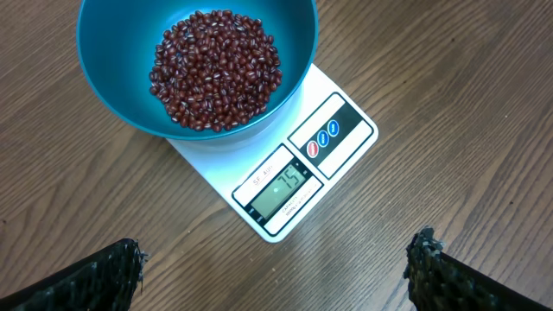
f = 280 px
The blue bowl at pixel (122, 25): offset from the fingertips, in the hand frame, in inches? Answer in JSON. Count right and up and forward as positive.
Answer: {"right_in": -5.0, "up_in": 2.7, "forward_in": 7.1}
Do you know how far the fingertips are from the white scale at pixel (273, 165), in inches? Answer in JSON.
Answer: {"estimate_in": 6.5}
